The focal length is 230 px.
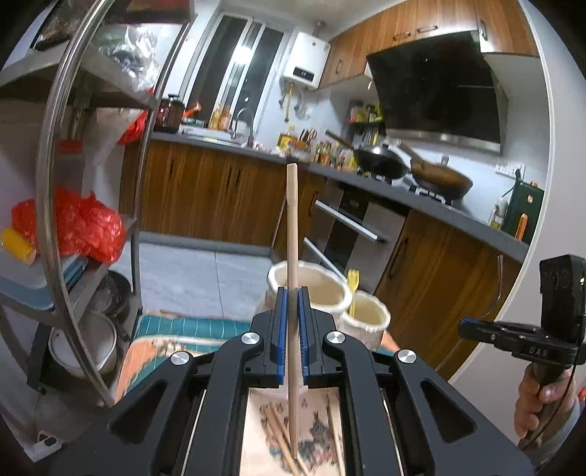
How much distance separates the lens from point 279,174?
1564mm

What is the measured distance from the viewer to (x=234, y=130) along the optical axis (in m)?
1.704

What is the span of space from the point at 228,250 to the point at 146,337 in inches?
57.11

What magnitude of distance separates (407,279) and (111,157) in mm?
1546

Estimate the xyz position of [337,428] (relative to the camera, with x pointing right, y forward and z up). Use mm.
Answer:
(57, 196, -226)

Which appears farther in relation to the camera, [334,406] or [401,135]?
[401,135]

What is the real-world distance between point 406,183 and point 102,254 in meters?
1.553

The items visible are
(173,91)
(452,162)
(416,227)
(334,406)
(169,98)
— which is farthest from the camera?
(173,91)

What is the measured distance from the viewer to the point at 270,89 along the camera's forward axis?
5.809 ft

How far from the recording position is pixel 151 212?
1.341 m

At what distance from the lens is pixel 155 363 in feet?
0.691

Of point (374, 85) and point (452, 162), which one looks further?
point (374, 85)

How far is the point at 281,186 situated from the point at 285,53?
1454 millimetres

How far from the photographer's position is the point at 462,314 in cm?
44.1

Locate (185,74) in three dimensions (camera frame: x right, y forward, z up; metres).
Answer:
(-0.878, 1.360, 1.396)

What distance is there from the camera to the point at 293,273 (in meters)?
0.129

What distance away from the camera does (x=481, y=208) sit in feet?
2.686

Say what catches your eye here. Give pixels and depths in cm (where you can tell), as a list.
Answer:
- yellow spoon [353,285]
- wooden chopstick [291,234]
- small jar [366,315]: 28.3 cm
- big jar [319,289]: 24.6 cm
- mat [206,326]: 29.1 cm
